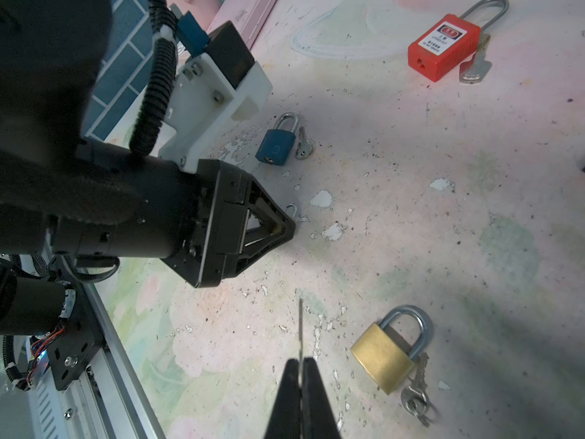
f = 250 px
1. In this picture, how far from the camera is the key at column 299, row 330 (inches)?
Close to 8.0 inches.
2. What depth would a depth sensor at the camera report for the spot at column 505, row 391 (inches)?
Close to 5.5 inches.
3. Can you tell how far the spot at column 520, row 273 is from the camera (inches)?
Somewhere near 6.2 inches.
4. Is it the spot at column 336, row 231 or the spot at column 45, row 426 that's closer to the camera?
The spot at column 336, row 231 is nearer the lens.
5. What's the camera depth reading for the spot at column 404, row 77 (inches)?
The depth is 10.0 inches.
